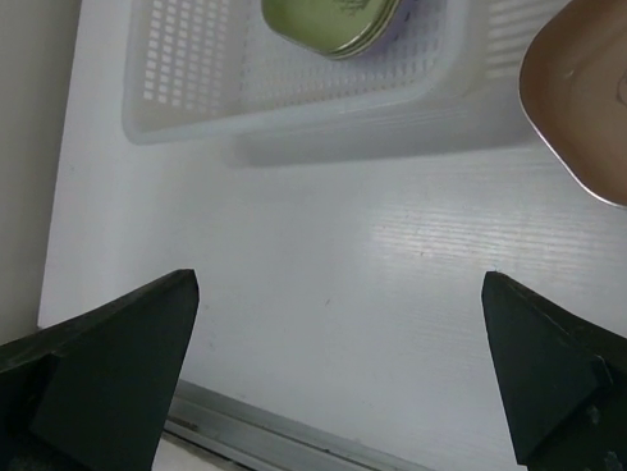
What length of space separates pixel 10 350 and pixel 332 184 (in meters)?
0.37

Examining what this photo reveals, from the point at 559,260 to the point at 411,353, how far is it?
0.13 metres

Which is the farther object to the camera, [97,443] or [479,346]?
[479,346]

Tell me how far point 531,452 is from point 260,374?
0.40 meters

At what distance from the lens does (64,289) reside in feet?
2.48

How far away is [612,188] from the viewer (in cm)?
28.8

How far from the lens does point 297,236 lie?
0.47m

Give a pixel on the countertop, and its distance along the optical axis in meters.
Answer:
[358, 263], 0.422 meters

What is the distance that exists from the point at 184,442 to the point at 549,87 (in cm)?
49.1

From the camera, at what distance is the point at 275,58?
0.51 m

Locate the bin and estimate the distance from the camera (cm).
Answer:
(193,31), 52.4 cm

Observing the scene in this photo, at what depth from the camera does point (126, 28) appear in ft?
2.35

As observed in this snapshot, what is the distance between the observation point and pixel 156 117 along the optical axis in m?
0.50

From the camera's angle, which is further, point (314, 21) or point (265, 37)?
point (265, 37)

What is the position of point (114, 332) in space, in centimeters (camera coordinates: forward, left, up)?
(10.4, 3.9, -1.9)

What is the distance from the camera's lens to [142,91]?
494 millimetres

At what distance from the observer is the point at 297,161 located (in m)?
0.48

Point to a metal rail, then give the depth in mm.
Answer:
(321, 467), 433 mm

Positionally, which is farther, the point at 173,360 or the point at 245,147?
the point at 245,147

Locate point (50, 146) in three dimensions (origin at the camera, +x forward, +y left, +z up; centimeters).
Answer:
(85.3, 43.0, 14.7)
